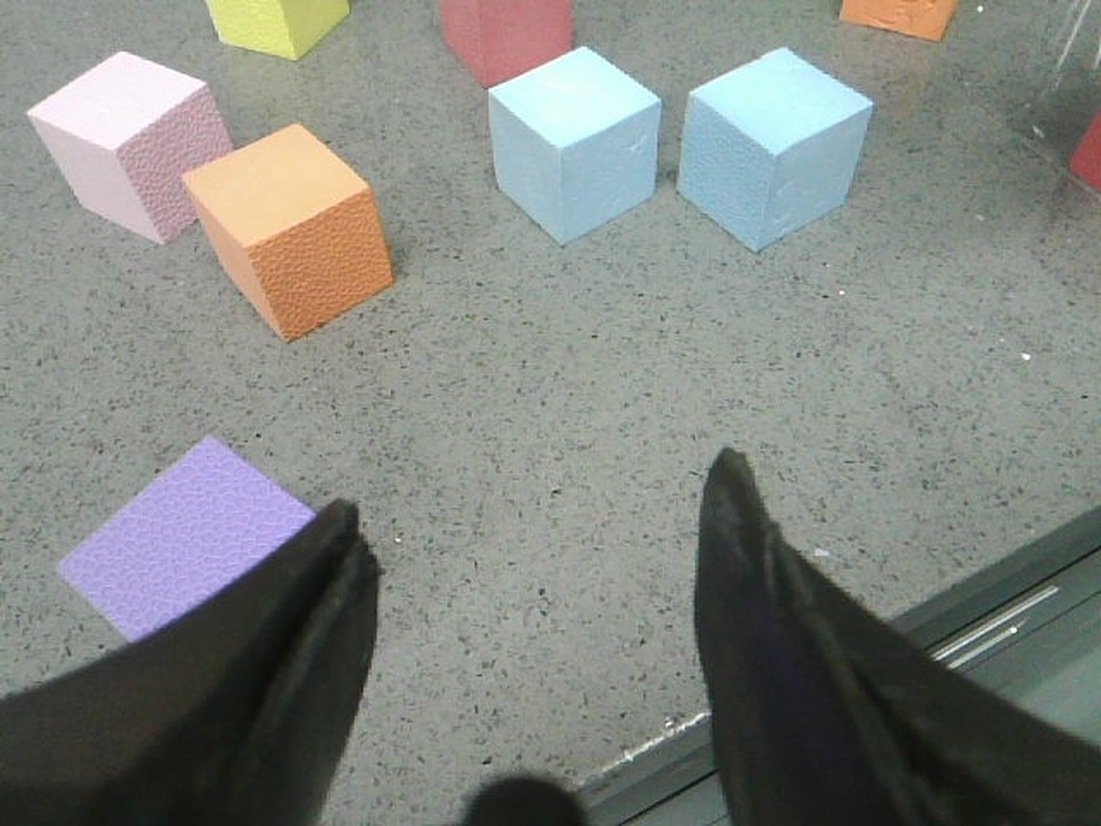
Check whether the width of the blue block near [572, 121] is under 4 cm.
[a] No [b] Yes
a
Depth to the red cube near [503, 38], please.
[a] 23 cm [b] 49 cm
b
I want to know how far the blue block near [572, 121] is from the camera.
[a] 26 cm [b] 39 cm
b
